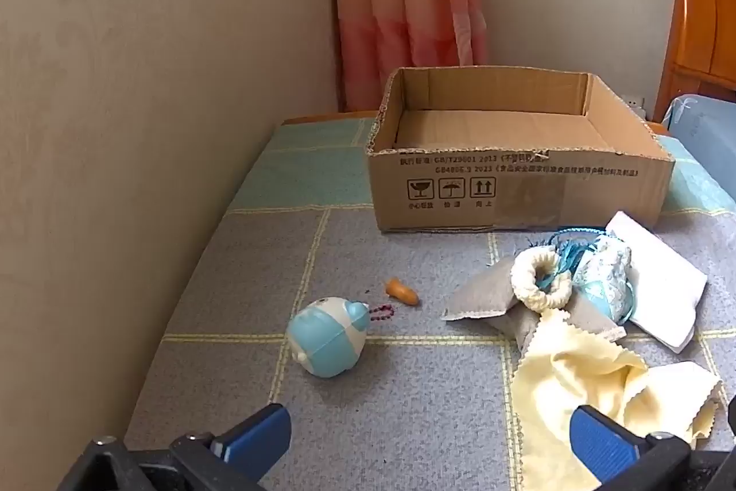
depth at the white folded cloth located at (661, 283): 27.1cm.
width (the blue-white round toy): 4.2cm.
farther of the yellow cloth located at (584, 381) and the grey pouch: The grey pouch.
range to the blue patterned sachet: 26.4cm.
